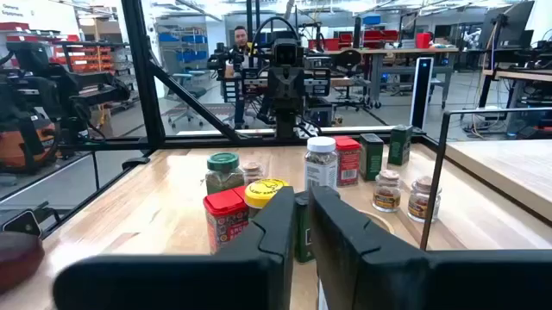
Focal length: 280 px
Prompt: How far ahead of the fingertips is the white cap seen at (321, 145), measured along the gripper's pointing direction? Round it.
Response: It's 31 cm.

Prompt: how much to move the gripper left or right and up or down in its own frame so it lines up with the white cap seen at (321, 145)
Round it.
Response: Aligning the claw with the white cap seen at (321, 145) in the gripper's frame takes 6 cm right and 9 cm down.

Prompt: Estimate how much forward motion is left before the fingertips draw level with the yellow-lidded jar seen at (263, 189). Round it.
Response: That'd be 16 cm.

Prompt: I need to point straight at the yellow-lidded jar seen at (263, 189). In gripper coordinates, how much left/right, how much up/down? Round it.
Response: The gripper should go 2 cm left and 8 cm down.

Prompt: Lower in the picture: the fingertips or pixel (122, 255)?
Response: In the picture, pixel (122, 255) appears lower than the fingertips.

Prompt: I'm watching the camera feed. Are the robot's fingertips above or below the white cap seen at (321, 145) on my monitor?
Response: The robot's fingertips appear below the white cap seen at (321, 145) in the picture.

